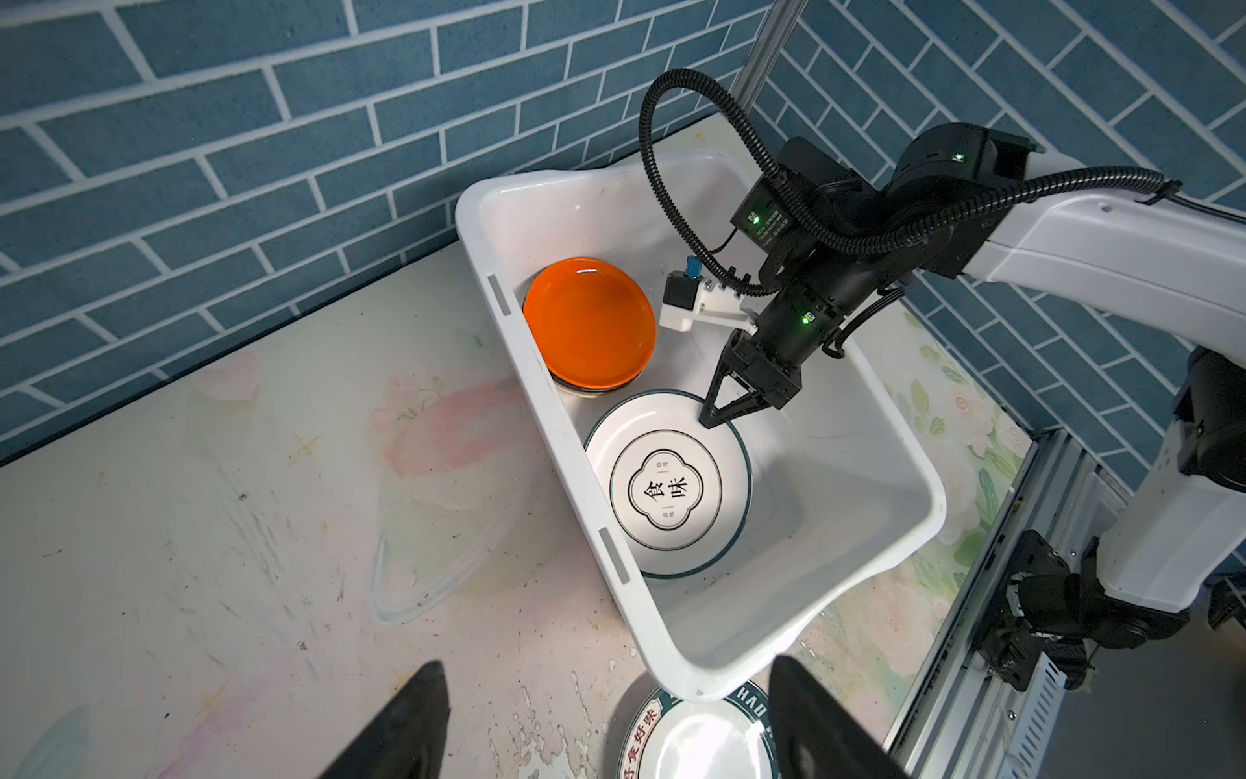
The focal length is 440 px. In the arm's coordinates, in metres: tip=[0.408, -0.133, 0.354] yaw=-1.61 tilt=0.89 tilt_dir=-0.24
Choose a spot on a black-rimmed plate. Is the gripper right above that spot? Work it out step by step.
Black-rimmed plate: pixel (666, 486)
Where the gripper would land: (511, 641)
Offset right in the picture ≈ 0.156 m
Offset up in the picture ≈ 0.140 m
Picture right, in the arm's axes = (cos(yaw), sin(yaw)) = (cos(-1.61), sin(-1.61)) = (-0.039, -0.999)
Picture up, in the arm's axes = (-sin(yaw), cos(yaw)) = (0.999, -0.039)
Move = offset right × picture right + offset up × picture up = 0.156 × (-0.039, -0.999) + 0.140 × (0.999, -0.039) = (0.134, -0.161) m
New position = tip + move = (0.408, -0.133) + (0.134, -0.161) = (0.542, -0.294) m
Length of the move = √(0.134² + (-0.161)²) = 0.209 m
Lined up (within 0.02 m)? 0.209 ≥ 0.02, so no
